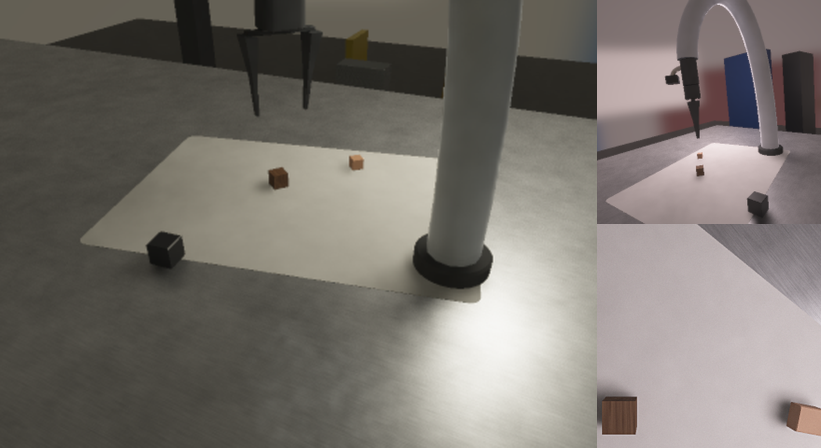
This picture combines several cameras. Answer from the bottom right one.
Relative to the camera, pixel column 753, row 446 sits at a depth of 283 millimetres.
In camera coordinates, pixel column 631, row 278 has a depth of 272 millimetres.
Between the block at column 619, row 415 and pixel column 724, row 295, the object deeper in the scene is pixel column 724, row 295.
